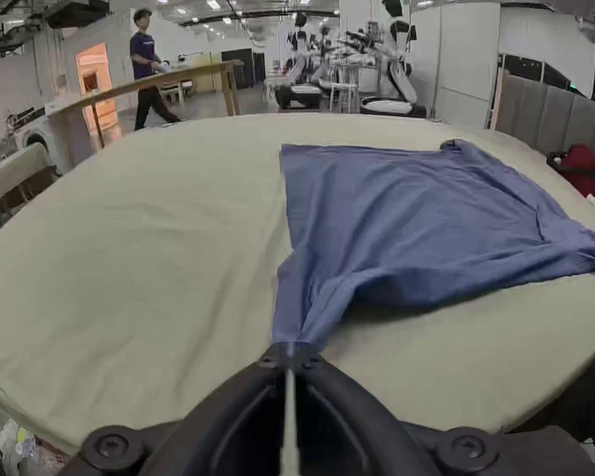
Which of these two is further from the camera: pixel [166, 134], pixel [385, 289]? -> Pixel [166, 134].
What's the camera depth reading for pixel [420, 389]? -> Approx. 16.0 cm.
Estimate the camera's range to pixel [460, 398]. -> Approx. 14.8 cm.
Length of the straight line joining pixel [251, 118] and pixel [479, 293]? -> Approx. 99.0 cm.
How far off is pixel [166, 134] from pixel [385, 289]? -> Approx. 98.0 cm.
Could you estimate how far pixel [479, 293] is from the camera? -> Approx. 23.0 cm.
